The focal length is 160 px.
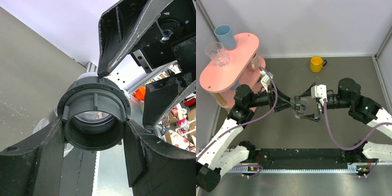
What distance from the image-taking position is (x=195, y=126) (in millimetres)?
3265

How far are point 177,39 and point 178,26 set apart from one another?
0.016 m

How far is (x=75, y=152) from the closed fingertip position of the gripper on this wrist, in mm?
386

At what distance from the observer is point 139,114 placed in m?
0.883

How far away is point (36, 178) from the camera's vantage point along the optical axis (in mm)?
70

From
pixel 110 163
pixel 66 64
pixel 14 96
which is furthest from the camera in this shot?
pixel 66 64

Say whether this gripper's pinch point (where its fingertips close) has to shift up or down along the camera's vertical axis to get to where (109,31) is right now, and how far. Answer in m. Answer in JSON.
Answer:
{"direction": "up", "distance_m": 0.092}

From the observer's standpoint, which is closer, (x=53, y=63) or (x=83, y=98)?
(x=83, y=98)

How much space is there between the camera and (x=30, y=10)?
68.2 cm

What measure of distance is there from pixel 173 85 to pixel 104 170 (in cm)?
42.5

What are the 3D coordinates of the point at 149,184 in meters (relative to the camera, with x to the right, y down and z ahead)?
(0.024, 0.040, 0.073)

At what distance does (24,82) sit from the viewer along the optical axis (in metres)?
0.519

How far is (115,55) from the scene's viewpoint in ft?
0.451

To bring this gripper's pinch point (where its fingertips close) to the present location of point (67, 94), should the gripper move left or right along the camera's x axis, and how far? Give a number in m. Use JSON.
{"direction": "left", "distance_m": 0.022}

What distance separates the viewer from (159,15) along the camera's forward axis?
0.143m

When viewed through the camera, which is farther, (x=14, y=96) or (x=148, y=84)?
(x=14, y=96)

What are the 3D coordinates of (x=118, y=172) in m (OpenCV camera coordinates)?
(0.073, 0.264, 0.565)

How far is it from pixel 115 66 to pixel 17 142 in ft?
1.234

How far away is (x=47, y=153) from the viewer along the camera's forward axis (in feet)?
0.282

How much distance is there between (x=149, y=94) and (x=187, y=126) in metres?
3.513

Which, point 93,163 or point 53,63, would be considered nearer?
point 93,163

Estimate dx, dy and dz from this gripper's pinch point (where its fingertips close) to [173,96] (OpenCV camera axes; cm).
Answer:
(9.2, -2.1, 4.1)

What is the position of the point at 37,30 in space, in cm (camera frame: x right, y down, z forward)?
(-27.2, -30.4, 70.9)

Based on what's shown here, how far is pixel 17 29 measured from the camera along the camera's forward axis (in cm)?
63.5

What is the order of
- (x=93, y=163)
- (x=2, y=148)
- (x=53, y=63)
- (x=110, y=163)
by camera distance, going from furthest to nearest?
1. (x=53, y=63)
2. (x=110, y=163)
3. (x=93, y=163)
4. (x=2, y=148)

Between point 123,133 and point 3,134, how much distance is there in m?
0.372
